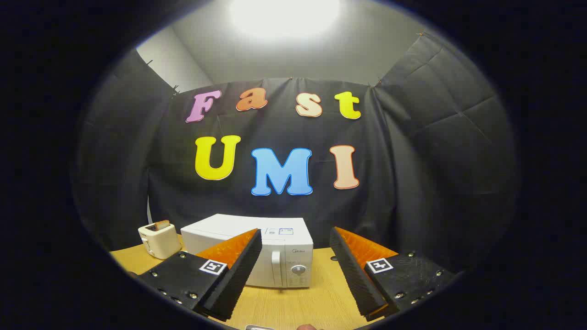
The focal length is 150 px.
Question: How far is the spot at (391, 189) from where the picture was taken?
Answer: The z-distance from the camera to the spot at (391, 189) is 71.8 centimeters.

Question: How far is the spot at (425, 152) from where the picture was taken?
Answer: The z-distance from the camera to the spot at (425, 152) is 53.0 centimeters.

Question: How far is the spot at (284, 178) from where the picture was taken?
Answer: The z-distance from the camera to the spot at (284, 178) is 82.6 centimeters.

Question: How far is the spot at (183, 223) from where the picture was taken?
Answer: The z-distance from the camera to the spot at (183, 223) is 71.0 centimeters.

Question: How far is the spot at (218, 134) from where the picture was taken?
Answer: The z-distance from the camera to the spot at (218, 134) is 85.6 centimeters.

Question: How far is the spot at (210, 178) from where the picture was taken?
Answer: The z-distance from the camera to the spot at (210, 178) is 79.5 centimeters.

